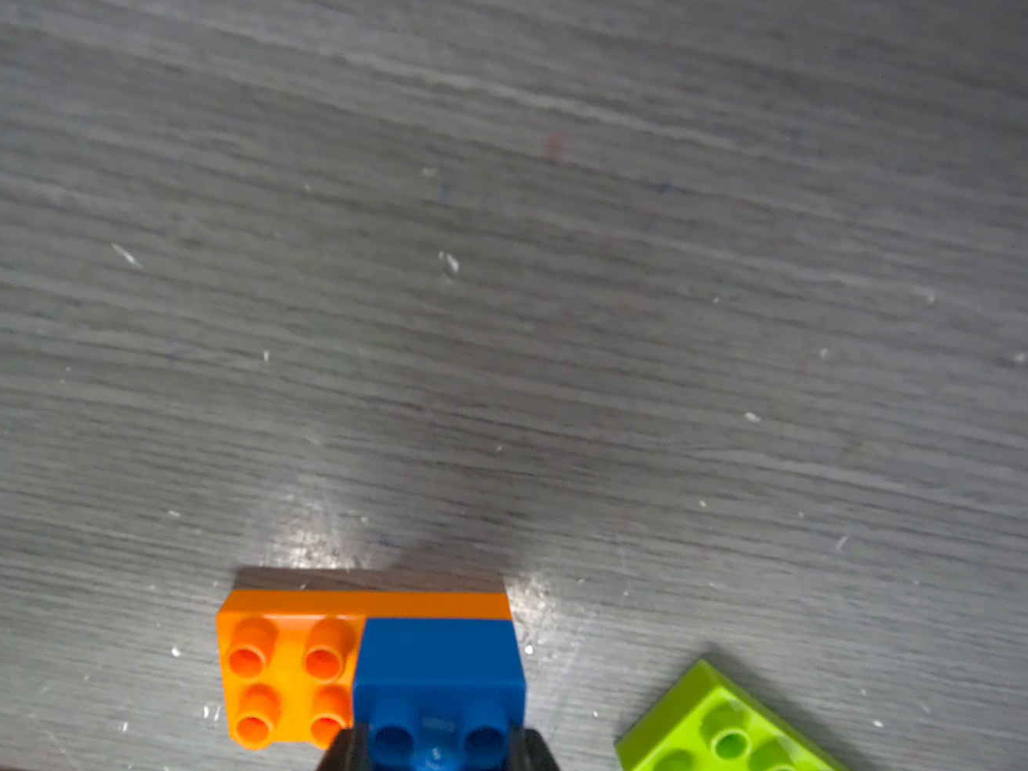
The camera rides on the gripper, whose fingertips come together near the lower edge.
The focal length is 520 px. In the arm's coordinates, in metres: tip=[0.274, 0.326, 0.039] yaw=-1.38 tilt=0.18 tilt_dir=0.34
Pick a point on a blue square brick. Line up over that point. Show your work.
Blue square brick: at (439, 671)
Going straight down, the gripper lands at: (457, 752)
Error right in the picture ≈ -0.004 m
Error up in the picture ≈ 0.013 m
Picture right, in the arm's axes = (cos(yaw), sin(yaw)) = (cos(-1.38), sin(-1.38)) = (0.190, -0.982)
Picture up, in the arm's axes = (-sin(yaw), cos(yaw)) = (0.982, 0.190)
Move = error right × picture right + error up × picture up = -0.004 × (0.190, -0.982) + 0.013 × (0.982, 0.190) = (0.012, 0.006) m
Target = tip + move = (0.274, 0.326) + (0.012, 0.006) = (0.286, 0.332) m
Distance to move = √(0.012² + 0.006²) = 0.013 m
Lined up before the move (within 0.02 m)? 0.013 < 0.02, so yes
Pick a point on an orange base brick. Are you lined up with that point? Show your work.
Orange base brick: at (288, 679)
Going straight down, the gripper lands at: (457, 752)
Error right in the picture ≈ -0.038 m
Error up in the picture ≈ 0.000 m
Picture right, in the arm's axes = (cos(yaw), sin(yaw)) = (cos(-1.38), sin(-1.38)) = (0.190, -0.982)
Picture up, in the arm's axes = (-sin(yaw), cos(yaw)) = (0.982, 0.190)
Move = error right × picture right + error up × picture up = -0.038 × (0.190, -0.982) + 0.000 × (0.982, 0.190) = (-0.007, 0.037) m
Target = tip + move = (0.274, 0.326) + (-0.007, 0.037) = (0.267, 0.363) m
Distance to move = √((-0.007)² + 0.037²) = 0.038 m
Lined up (within 0.02 m)? 0.038 ≥ 0.02, so no
